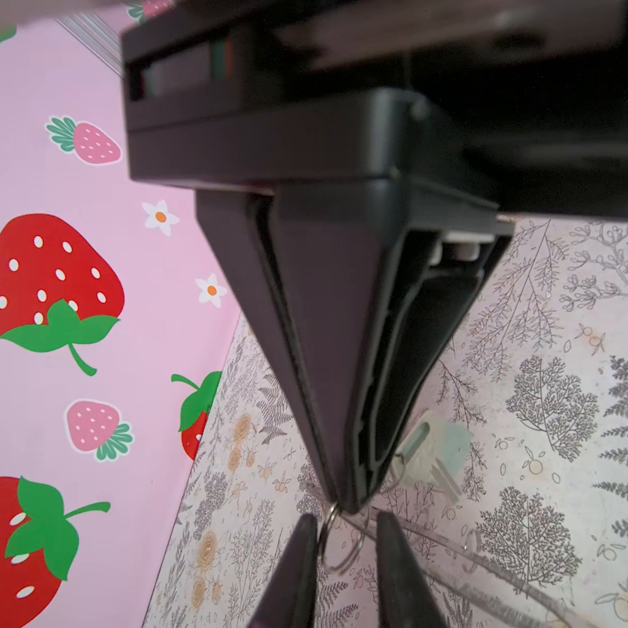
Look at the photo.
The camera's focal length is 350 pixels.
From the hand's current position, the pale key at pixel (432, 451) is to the right.
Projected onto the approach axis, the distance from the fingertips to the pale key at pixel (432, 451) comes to 16.6 centimeters.
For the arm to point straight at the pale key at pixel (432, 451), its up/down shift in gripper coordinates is 13.8 centimeters down.
